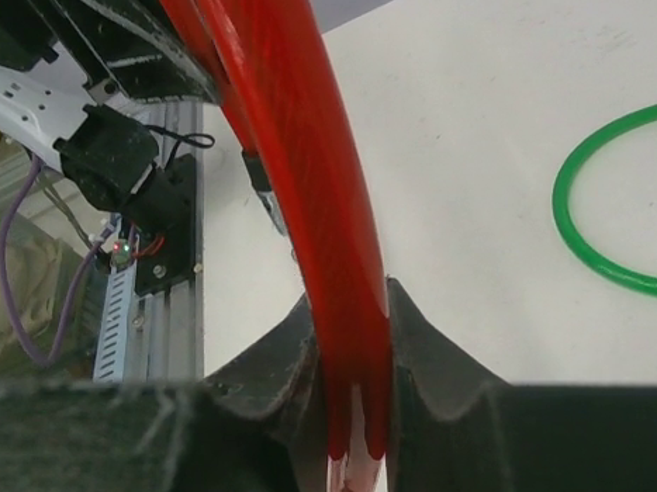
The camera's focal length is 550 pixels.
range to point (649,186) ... 16.1 inches
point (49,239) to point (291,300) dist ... 28.5 inches
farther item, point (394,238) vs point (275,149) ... point (394,238)
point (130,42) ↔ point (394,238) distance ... 11.3 inches
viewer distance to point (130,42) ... 10.6 inches
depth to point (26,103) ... 20.4 inches
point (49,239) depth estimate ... 40.9 inches
